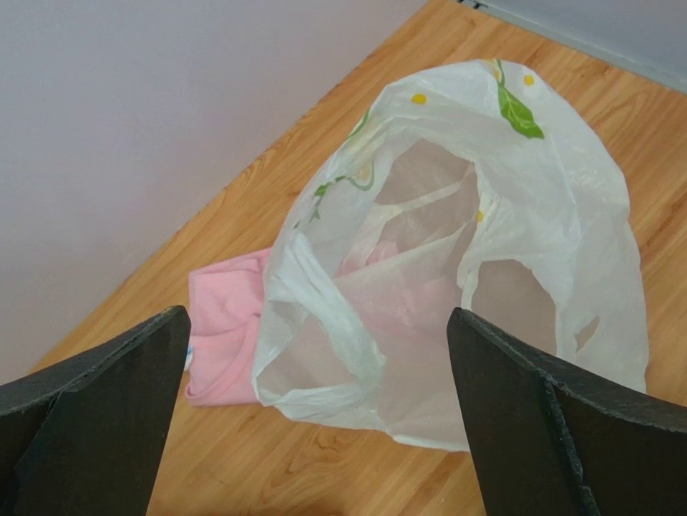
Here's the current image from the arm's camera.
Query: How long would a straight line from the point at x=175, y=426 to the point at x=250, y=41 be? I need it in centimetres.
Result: Just about 44.3 cm.
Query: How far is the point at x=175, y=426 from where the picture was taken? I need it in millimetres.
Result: Around 503 mm.
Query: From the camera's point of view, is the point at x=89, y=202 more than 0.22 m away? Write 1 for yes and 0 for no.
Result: 1
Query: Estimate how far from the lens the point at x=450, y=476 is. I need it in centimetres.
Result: Approximately 43.9 cm.
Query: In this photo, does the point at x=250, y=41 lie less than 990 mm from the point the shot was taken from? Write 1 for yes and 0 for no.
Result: 1
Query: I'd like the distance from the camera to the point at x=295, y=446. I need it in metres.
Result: The point at x=295, y=446 sits about 0.474 m away.
